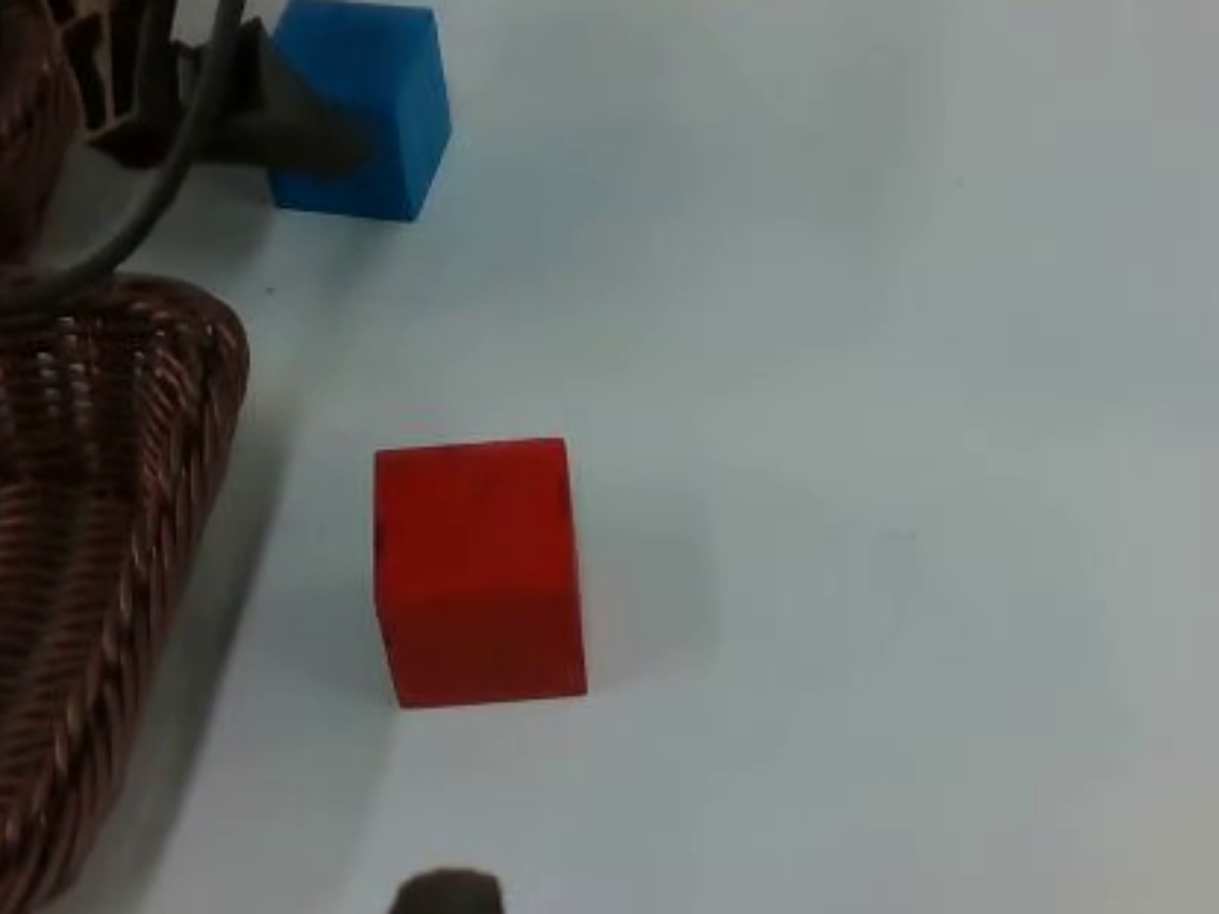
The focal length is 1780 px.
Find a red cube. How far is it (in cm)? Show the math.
Position in the image: (477, 568)
Edges: (466, 446), (485, 704)
Span in pixels = sqrt((485 - 466)**2 + (704 - 446)**2) = 259 px
True span ~ 6.7 cm
Distance from the camera = focal length * true span / span in pixels = 1780 * 6.7 / 259 = 46.0 cm
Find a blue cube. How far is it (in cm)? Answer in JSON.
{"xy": [368, 101], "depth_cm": 55.4}
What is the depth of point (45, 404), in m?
0.50
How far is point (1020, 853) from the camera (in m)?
0.43
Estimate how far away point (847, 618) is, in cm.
47.8
